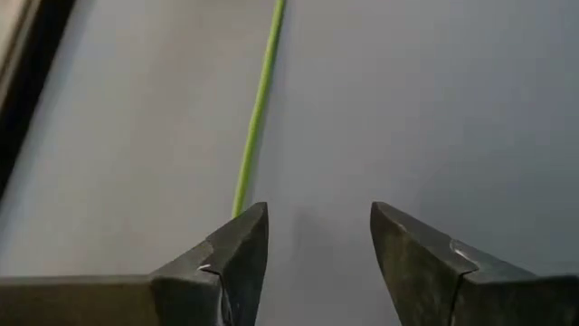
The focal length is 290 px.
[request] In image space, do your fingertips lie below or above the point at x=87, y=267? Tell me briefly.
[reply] In the image, the fingertips are above the point at x=87, y=267.
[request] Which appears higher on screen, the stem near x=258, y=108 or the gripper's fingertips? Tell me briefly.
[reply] In the frame, the stem near x=258, y=108 appears higher than the gripper's fingertips.
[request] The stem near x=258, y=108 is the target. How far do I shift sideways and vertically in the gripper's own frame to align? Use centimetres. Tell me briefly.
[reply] Go 2.8 cm to the left and 3.1 cm up.
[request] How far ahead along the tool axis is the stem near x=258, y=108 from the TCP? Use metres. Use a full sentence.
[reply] The approach depth from the fingertips to the stem near x=258, y=108 is about 0.058 m.
